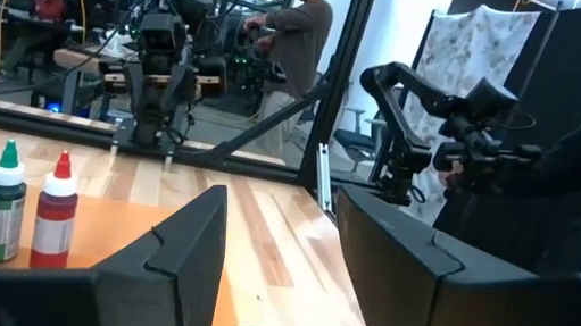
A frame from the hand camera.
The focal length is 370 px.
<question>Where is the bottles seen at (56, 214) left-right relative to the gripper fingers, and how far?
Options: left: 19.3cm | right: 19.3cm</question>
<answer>left: 19.3cm</answer>
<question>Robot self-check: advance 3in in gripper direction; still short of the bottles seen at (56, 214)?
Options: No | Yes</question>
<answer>Yes</answer>
